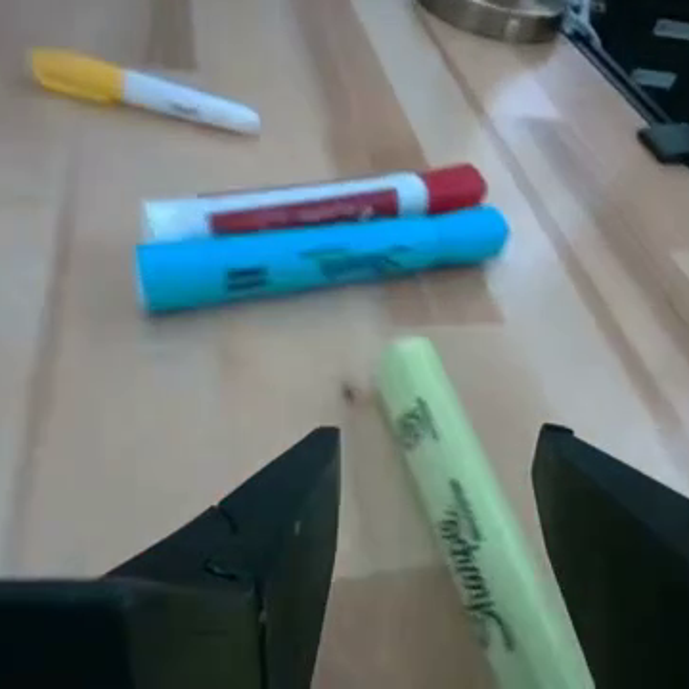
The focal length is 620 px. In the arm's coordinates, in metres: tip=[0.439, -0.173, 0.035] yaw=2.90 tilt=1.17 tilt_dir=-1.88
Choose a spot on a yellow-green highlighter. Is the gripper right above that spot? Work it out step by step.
Yellow-green highlighter: pixel (452, 508)
Where the gripper would land: (404, 566)
Gap right in the picture: about 0.009 m
Gap up in the picture: about 0.007 m
Picture right, in the arm's axes = (cos(yaw), sin(yaw)) = (cos(2.90), sin(2.90)) = (-0.971, 0.239)
Picture up, in the arm's axes = (-sin(yaw), cos(yaw)) = (-0.239, -0.971)
Move = gap right * picture right + gap up * picture up = 0.009 * (-0.971, 0.239) + 0.007 * (-0.239, -0.971) = (-0.010, -0.005) m
New position = tip + move = (0.439, -0.173) + (-0.010, -0.005) = (0.429, -0.178) m
Length of the move = sqrt((-0.010)^2 + (-0.005)^2) = 0.011 m
Lined up (within 0.02 m)? 0.011 < 0.02, so yes
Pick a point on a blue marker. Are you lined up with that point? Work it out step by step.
Blue marker: pixel (324, 259)
Where the gripper would land: (404, 566)
Gap right in the picture: about -0.026 m
Gap up in the picture: about 0.083 m
Picture right, in the arm's axes = (cos(yaw), sin(yaw)) = (cos(2.90), sin(2.90)) = (-0.971, 0.239)
Picture up, in the arm's axes = (-sin(yaw), cos(yaw)) = (-0.239, -0.971)
Move = gap right * picture right + gap up * picture up = -0.026 * (-0.971, 0.239) + 0.083 * (-0.239, -0.971) = (0.005, -0.087) m
New position = tip + move = (0.439, -0.173) + (0.005, -0.087) = (0.444, -0.260) m
Length of the move = sqrt(0.005^2 + (-0.087)^2) = 0.087 m
Lined up (within 0.02 m)? 0.087 >= 0.02, so no
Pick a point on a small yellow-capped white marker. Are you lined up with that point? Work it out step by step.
Small yellow-capped white marker: pixel (144, 85)
Where the gripper would land: (404, 566)
Gap right in the picture: about -0.100 m
Gap up in the picture: about 0.168 m
Picture right, in the arm's axes = (cos(yaw), sin(yaw)) = (cos(2.90), sin(2.90)) = (-0.971, 0.239)
Picture up, in the arm's axes = (-sin(yaw), cos(yaw)) = (-0.239, -0.971)
Move = gap right * picture right + gap up * picture up = -0.100 * (-0.971, 0.239) + 0.168 * (-0.239, -0.971) = (0.057, -0.187) m
New position = tip + move = (0.439, -0.173) + (0.057, -0.187) = (0.496, -0.360) m
Length of the move = sqrt(0.057^2 + (-0.187)^2) = 0.195 m
Lined up (within 0.02 m)? 0.195 >= 0.02, so no
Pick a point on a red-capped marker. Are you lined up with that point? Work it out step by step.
Red-capped marker: pixel (314, 201)
Where the gripper would land: (404, 566)
Gap right in the picture: about -0.031 m
Gap up in the picture: about 0.104 m
Picture right, in the arm's axes = (cos(yaw), sin(yaw)) = (cos(2.90), sin(2.90)) = (-0.971, 0.239)
Picture up, in the arm's axes = (-sin(yaw), cos(yaw)) = (-0.239, -0.971)
Move = gap right * picture right + gap up * picture up = -0.031 * (-0.971, 0.239) + 0.104 * (-0.239, -0.971) = (0.005, -0.108) m
New position = tip + move = (0.439, -0.173) + (0.005, -0.108) = (0.444, -0.281) m
Length of the move = sqrt(0.005^2 + (-0.108)^2) = 0.108 m
Lined up (within 0.02 m)? 0.108 >= 0.02, so no
